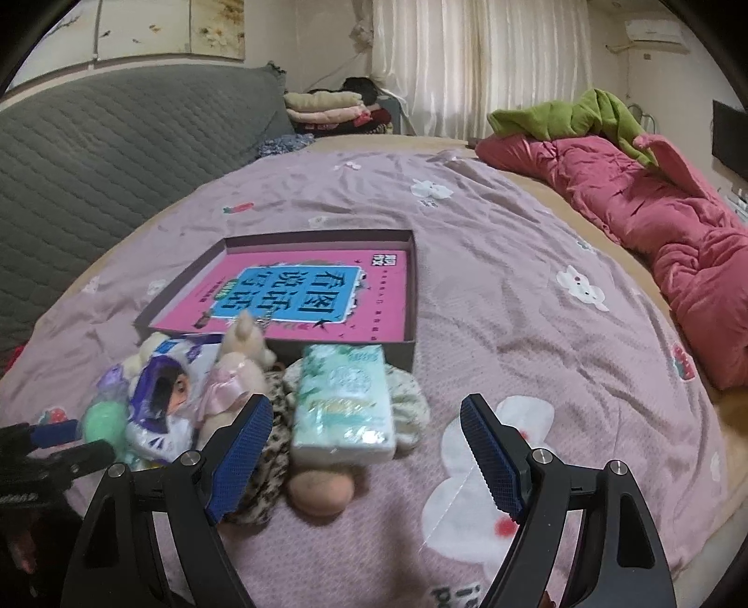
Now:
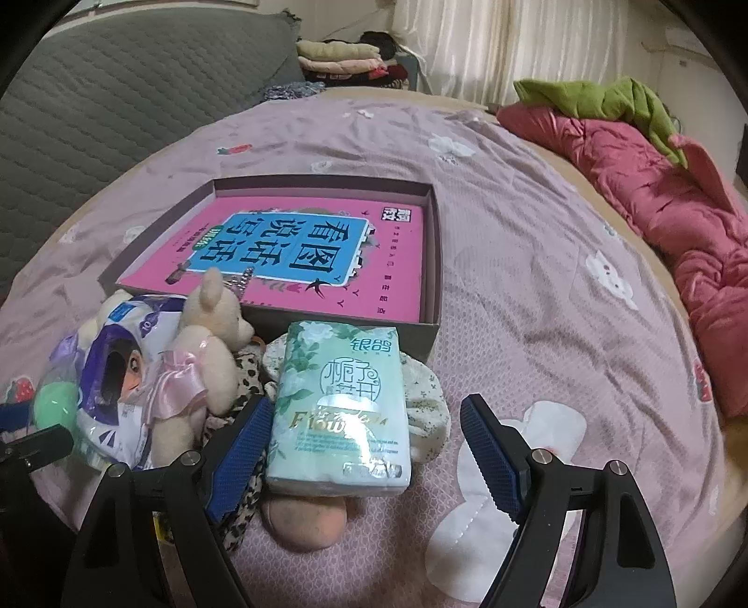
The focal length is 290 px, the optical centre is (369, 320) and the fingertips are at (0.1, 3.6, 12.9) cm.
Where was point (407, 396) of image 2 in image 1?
[392, 393]
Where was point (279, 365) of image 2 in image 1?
[297, 380]
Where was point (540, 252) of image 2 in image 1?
[511, 276]
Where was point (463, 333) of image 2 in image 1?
[442, 350]
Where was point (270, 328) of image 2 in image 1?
[288, 356]
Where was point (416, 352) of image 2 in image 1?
[400, 364]
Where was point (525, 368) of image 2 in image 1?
[497, 372]
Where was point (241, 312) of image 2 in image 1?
[266, 343]
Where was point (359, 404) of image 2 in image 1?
[355, 394]
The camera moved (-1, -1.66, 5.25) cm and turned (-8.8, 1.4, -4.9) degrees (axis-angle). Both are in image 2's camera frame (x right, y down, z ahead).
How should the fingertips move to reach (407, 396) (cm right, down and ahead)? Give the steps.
Same point in image 1: (392, 393)
Lens distortion: small
Corrected for the turn = (392, 393) rotated by (8.8, -1.4, 4.9) degrees = (380, 348)
Shift in y = 348 - 396 = -48 px
Pixels from centre = 348 - 320 = 28 px
Depth = (focal length * move down - pixels from centre * move ahead) / shift = (290 * (-1.66) - 28 * 5.25) / (-48) = (-481.4 - 147) / (-48) = -628.4 / (-48) = 13.1 cm
Right of the camera = (x - centre x) * depth / focal length = (407 - 369) * 13.1 / 290 = 1.7 cm
Down from the camera = (y - centre y) * depth / focal length = (396 - 320) * 13.1 / 290 = 3.4 cm
From the fingertips = (right, down, depth) - fingertips = (1.7, 3.4, 13.1) - (0.1, 3.6, 12.9) = (1.6, -0.2, 0.2) cm
Between the fingers? yes
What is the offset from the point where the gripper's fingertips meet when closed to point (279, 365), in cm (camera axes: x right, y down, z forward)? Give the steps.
Same point in image 1: (297, 380)
Lens distortion: small
Corrected for the turn = (297, 380) rotated by (8.8, -1.4, 4.9) degrees = (288, 328)
Shift in y = 328 - 365 = -37 px
Pixels from centre = 328 - 320 = 8 px
Depth = (focal length * move down - pixels from centre * move ahead) / shift = (290 * (-1.66) - 8 * 5.25) / (-37) = (-481.4 - 42) / (-37) = -523.4 / (-37) = 14.1 cm
Right of the camera: about -4.5 cm
Down from the camera: about 2.3 cm
From the fingertips = (right, down, depth) - fingertips = (-4.5, 2.3, 14.1) - (0.1, 3.6, 12.9) = (-4.6, -1.3, 1.2) cm
Between the fingers? no
